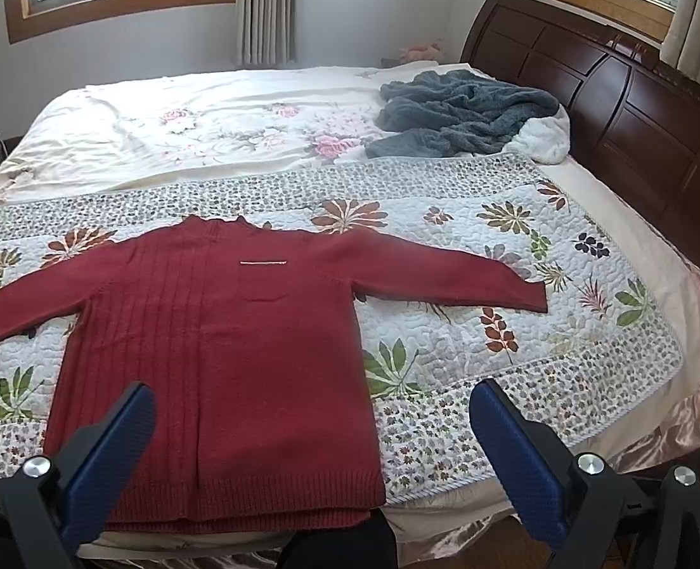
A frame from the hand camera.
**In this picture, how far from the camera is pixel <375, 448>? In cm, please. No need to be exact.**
46 centimetres

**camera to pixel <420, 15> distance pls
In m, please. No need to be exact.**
2.01 metres

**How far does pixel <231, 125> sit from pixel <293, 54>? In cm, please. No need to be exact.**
121 centimetres

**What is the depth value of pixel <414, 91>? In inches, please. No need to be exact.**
47 inches

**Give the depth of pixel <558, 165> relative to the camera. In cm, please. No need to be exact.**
94 centimetres

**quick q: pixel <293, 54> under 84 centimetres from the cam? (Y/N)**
N

